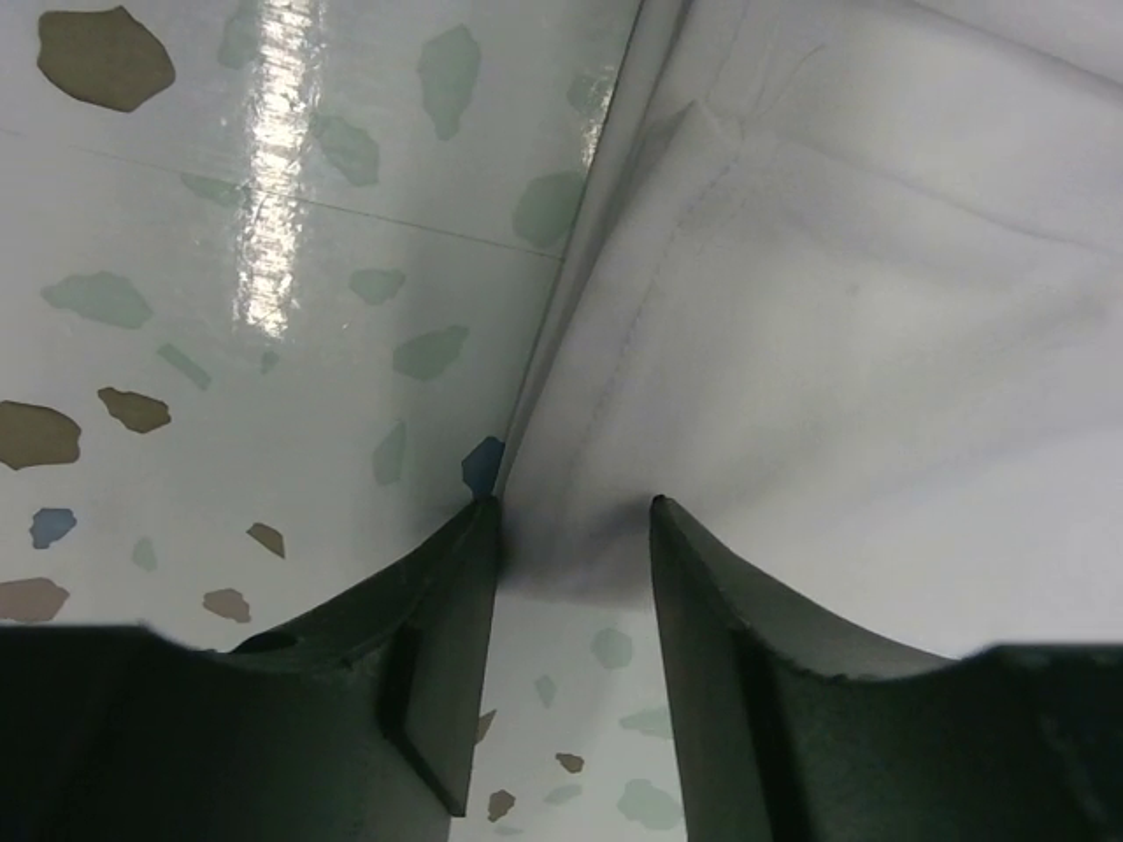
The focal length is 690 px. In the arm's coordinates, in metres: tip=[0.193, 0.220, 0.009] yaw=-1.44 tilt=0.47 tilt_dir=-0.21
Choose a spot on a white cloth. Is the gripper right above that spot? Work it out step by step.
White cloth: at (844, 337)
Spot straight below the gripper: (566, 506)
Gap right in the picture ≈ 0.059 m
Gap up in the picture ≈ 0.036 m
Picture right, in the arm's axes = (cos(yaw), sin(yaw)) = (cos(-1.44), sin(-1.44)) = (0.130, -0.991)
Picture up, in the arm's axes = (-sin(yaw), cos(yaw)) = (0.991, 0.130)
Move = gap right × picture right + gap up × picture up = 0.059 × (0.130, -0.991) + 0.036 × (0.991, 0.130) = (0.043, -0.054) m
Goal = tip + move = (0.193, 0.220) + (0.043, -0.054) = (0.236, 0.166) m
Distance to move = √(0.043² + (-0.054)²) = 0.069 m
Lined up (within 0.02 m)? 0.069 ≥ 0.02, so no
